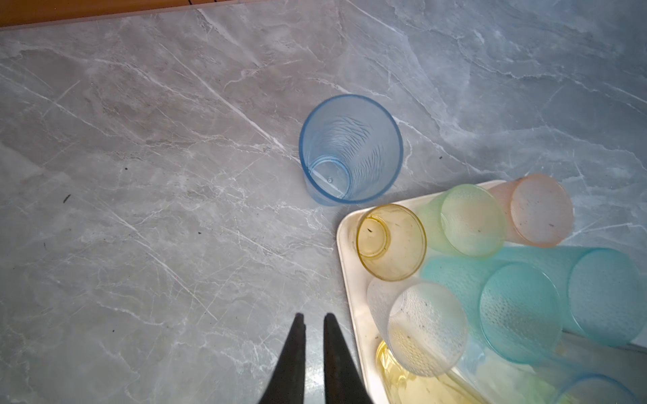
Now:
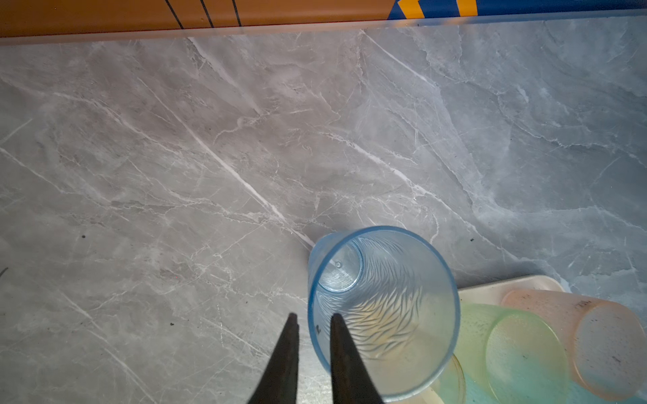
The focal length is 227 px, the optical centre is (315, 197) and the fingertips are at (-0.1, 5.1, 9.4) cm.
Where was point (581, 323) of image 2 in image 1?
[516, 191]
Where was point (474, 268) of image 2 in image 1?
[444, 180]
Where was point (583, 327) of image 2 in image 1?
[517, 194]
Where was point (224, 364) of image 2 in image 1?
[243, 262]
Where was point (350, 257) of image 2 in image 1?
[339, 174]
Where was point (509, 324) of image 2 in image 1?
[457, 194]
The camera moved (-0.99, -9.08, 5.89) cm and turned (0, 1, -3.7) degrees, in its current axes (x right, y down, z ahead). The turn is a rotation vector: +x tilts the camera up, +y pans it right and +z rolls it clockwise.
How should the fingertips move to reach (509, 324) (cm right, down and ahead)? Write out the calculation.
Match in image 1: (457, 194)
Lens distortion: small
Without the rotation = (457, 194) rotated by (0, -1, 3.7) degrees = (451, 203)
Parallax in y = 203 - 324 = -121 px
Pixels from centre = 203 - 197 = 6 px
Depth = (focal length × move down - pixels from centre × move ahead) / parallax = (227 × (-9.08) - 6 × 5.89) / (-121) = (-2061.16 - 35.34) / (-121) = -2096.5 / (-121) = 17.3 cm
Right of the camera ≈ 14.8 cm
Down from the camera ≈ 9.0 cm
From the fingertips = (right, down, depth) - fingertips = (14.8, 9.0, 17.3) - (-0.1, 5.1, 9.4) = (14.9, 3.9, 7.9) cm
Is that point where the fingertips would close? no
